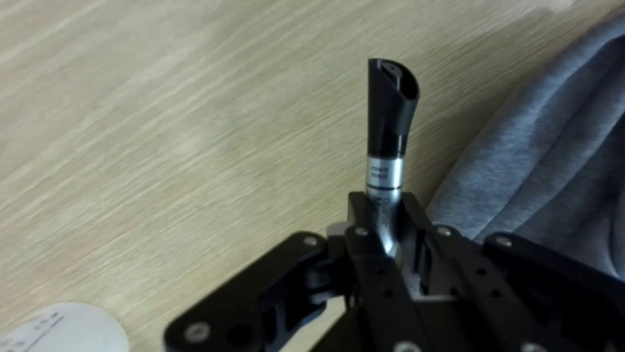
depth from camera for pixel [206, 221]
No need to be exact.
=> 23cm
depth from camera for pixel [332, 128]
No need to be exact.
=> 22cm
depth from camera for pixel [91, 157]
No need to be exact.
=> 21cm
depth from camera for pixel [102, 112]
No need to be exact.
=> 21cm
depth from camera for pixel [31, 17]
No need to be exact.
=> 19cm
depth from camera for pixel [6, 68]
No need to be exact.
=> 20cm
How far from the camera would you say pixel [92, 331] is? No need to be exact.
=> 21cm
